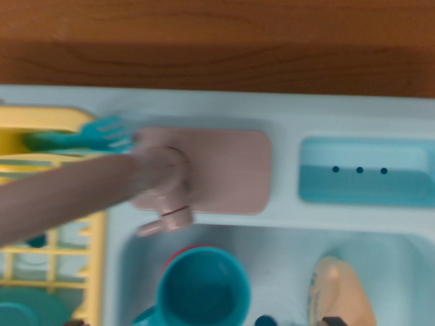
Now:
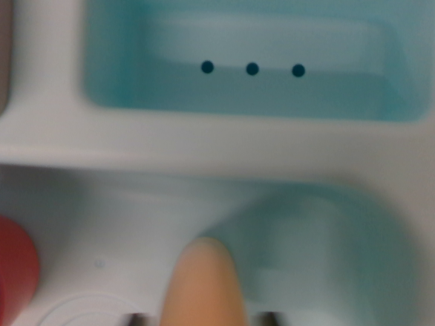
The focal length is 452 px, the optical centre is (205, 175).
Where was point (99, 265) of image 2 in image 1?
[267, 272]
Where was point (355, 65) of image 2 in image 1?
[413, 168]
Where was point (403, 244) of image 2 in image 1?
out of view
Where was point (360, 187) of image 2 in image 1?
[426, 236]
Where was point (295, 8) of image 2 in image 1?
[385, 144]
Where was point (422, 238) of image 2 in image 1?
out of view
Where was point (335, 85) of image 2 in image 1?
[403, 177]
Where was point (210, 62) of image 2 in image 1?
[337, 167]
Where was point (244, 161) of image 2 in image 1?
[373, 225]
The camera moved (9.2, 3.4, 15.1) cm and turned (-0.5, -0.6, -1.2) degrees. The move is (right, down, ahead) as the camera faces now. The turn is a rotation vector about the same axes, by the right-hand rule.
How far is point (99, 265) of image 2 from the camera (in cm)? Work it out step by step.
Same point in image 1: (267, 272)
Lens distortion: small
Without the rotation = (267, 272) rotated by (0.5, 0.6, 1.2) degrees = (270, 269)
Shift in x = 270 - 99 = 171 px
Pixels from centre = 270 - 205 = 65 px
Depth = (focal length * move right - pixels from centre * move ahead) / shift = (452 * 9.2 - 65 * 15.1) / 171 = (4158.4 - 981.5) / 171 = 3176.9 / 171 = 18.6 cm
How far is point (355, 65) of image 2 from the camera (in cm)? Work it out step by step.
Same point in image 1: (413, 168)
Lens distortion: small
Without the rotation = (413, 168) rotated by (0.5, 0.6, 1.2) degrees = (419, 168)
Shift in y = 168 - 65 = 103 px
Pixels from centre = 168 - 175 = -7 px
Depth = (focal length * move down - pixels from centre * move ahead) / shift = (452 * 3.4 - (-7) * 15.1) / 103 = (1536.8 - (-105.7)) / 103 = 1642.5 / 103 = 15.9 cm
